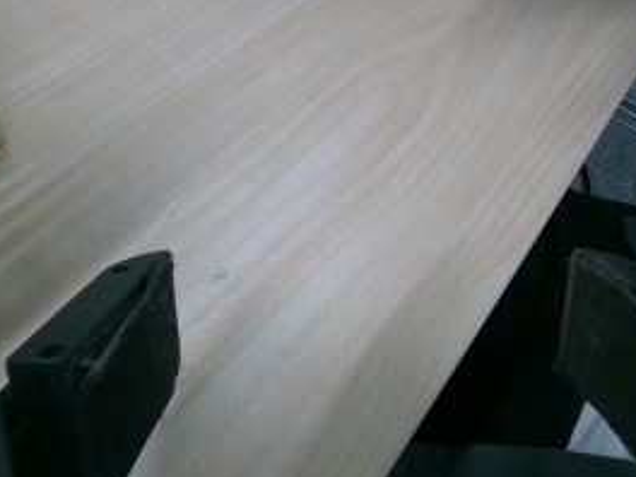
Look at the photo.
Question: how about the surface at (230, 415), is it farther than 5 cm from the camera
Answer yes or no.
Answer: yes

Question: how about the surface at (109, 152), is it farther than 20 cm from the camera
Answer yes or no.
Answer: no

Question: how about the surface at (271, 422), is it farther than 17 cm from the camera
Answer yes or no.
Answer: no

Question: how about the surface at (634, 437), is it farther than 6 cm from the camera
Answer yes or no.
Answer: yes

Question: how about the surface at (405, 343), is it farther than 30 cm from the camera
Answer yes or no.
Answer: no

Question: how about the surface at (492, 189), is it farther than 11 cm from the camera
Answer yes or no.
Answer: yes

